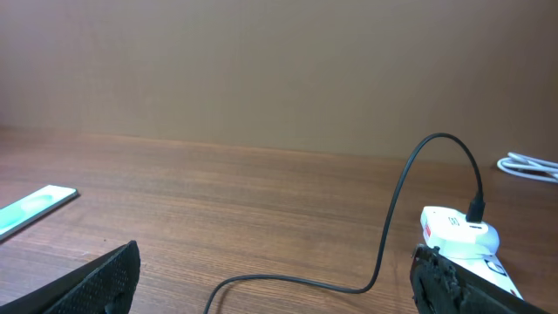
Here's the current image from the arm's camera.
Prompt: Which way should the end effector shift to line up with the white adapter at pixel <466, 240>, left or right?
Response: right

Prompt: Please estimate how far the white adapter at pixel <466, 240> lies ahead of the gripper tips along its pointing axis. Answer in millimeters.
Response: 165

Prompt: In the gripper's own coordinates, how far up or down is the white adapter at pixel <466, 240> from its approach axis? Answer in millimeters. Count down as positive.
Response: 135

